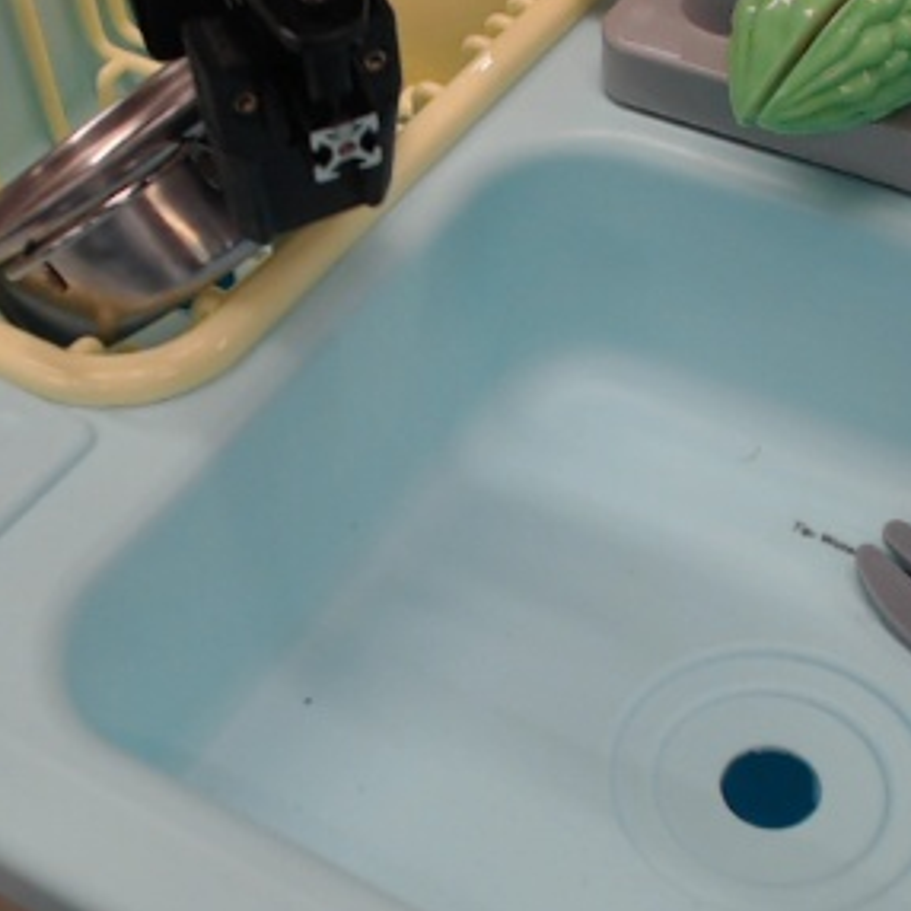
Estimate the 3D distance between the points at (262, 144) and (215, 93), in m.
0.01
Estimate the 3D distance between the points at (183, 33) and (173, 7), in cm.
0.6
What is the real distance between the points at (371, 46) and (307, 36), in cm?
2.6
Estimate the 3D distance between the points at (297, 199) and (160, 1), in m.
0.05
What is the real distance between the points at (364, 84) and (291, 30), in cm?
1.9
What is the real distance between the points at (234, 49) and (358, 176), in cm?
4.5
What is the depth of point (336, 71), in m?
0.26
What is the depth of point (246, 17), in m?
0.28
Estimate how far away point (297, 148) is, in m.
0.30
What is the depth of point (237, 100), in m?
0.28
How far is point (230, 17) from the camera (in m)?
0.28
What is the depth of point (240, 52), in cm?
27.1
